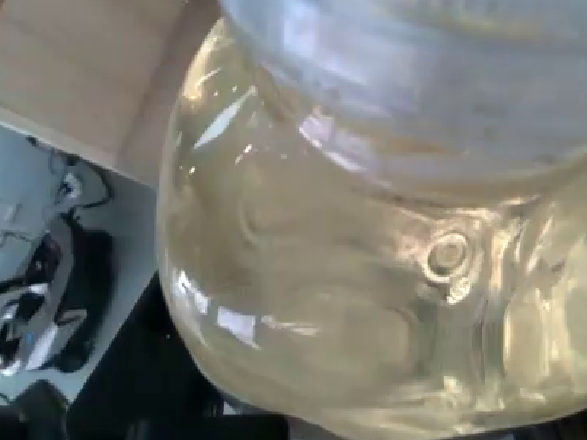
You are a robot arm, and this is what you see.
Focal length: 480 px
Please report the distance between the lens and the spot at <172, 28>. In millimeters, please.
883 mm.

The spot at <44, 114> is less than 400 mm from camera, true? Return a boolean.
False

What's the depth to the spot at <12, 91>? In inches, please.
29.7 in.

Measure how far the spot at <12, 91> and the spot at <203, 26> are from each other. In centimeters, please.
31.5 cm.

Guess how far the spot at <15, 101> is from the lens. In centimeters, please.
76.2 cm.

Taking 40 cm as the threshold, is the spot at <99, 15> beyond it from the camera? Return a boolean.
True

